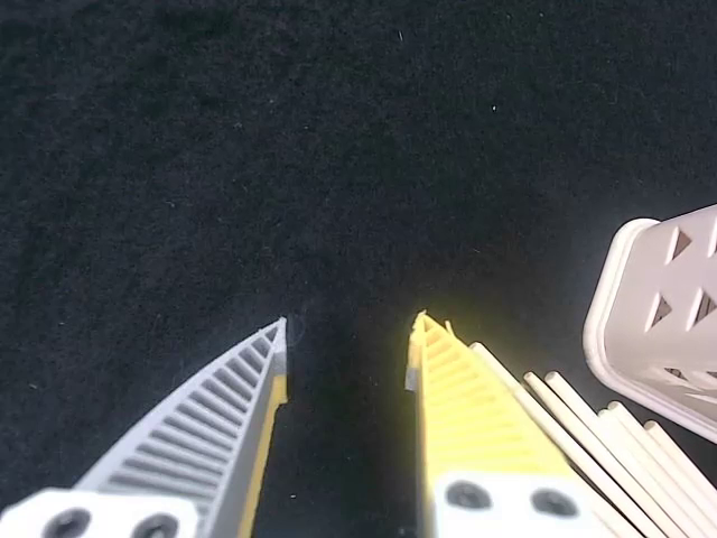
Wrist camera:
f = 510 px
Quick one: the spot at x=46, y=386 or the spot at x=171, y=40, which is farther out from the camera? The spot at x=171, y=40.
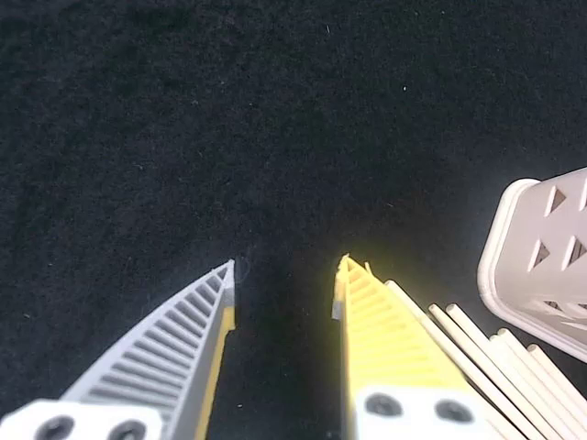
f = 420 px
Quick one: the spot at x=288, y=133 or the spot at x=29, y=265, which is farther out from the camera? The spot at x=288, y=133.
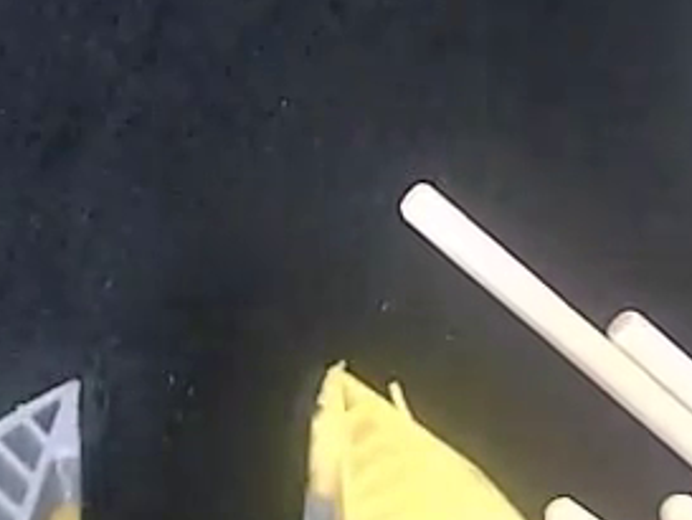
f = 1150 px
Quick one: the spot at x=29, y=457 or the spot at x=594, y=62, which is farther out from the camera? The spot at x=594, y=62.
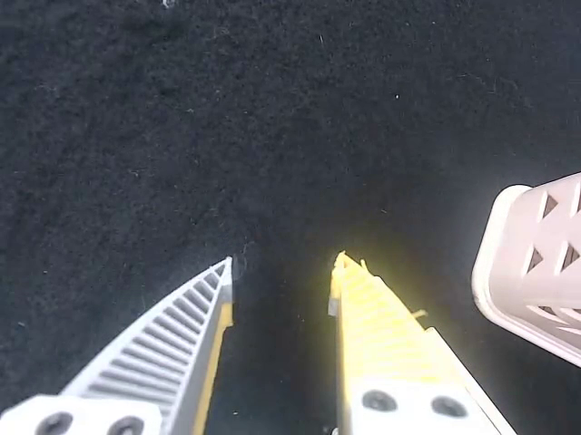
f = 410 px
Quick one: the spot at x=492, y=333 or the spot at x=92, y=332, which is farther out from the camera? The spot at x=492, y=333.
